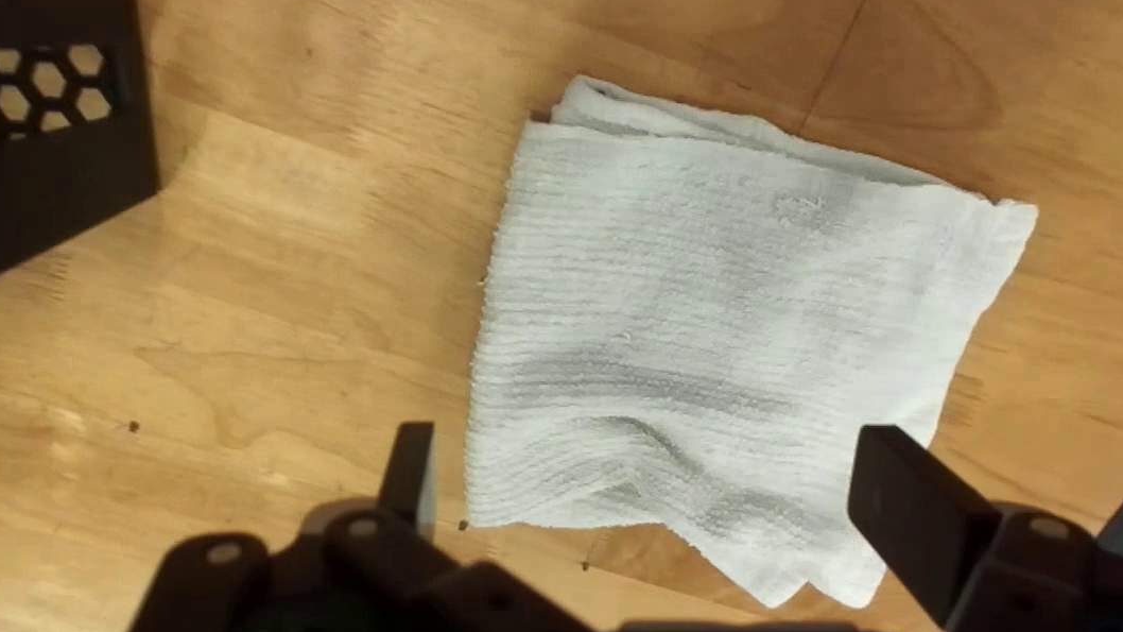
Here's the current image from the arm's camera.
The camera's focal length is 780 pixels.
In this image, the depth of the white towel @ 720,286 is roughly 33.3 centimeters.
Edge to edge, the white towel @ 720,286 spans 21.3 centimeters.
